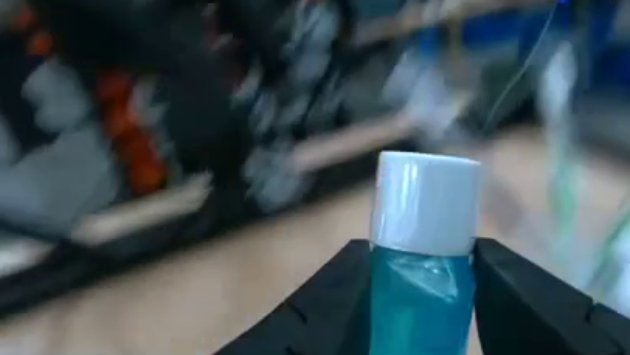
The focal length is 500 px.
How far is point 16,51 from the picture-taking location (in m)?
0.218

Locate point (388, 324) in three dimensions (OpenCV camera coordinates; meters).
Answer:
(0.015, 0.029, 0.099)

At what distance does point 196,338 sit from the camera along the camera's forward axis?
0.405m

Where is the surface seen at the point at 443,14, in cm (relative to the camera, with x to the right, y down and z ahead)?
(55.0, -69.8, 208.9)

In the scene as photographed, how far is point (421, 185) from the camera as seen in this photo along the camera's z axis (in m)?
0.098

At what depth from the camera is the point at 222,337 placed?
1.308 feet

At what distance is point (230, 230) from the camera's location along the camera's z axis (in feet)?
1.805

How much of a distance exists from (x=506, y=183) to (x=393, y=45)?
2104 mm

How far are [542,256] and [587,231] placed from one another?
0.051m

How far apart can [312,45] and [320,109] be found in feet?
0.902

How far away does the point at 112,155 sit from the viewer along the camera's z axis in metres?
2.471

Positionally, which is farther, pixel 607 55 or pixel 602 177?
pixel 607 55

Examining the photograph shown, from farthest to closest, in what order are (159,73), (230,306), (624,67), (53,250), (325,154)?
(624,67) > (325,154) > (53,250) > (230,306) > (159,73)

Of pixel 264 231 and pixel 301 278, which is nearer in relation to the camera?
pixel 301 278

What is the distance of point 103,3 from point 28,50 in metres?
0.044

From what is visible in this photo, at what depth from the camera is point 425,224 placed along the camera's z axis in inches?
3.86

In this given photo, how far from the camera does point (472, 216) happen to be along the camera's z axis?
100 mm

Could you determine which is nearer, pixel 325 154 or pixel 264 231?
pixel 264 231

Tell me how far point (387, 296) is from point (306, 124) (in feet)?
7.022

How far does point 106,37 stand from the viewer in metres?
0.206

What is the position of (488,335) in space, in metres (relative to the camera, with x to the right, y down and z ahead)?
(0.032, 0.029, 0.089)

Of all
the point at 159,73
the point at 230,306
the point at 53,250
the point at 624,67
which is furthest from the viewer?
the point at 624,67

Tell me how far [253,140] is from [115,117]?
205.4 cm
